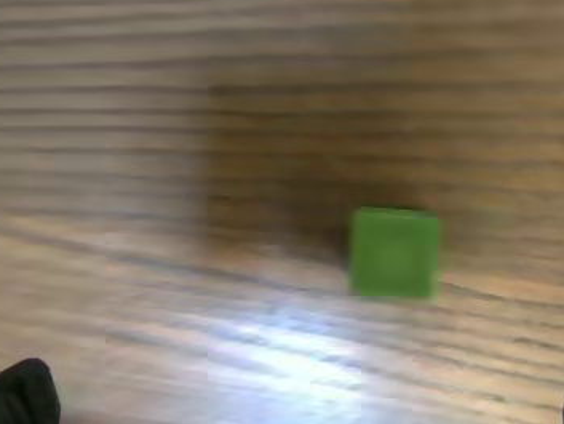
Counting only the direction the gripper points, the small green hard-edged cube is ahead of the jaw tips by 7.4 centimetres.
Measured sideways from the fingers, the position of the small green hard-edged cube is 2.7 centimetres right.
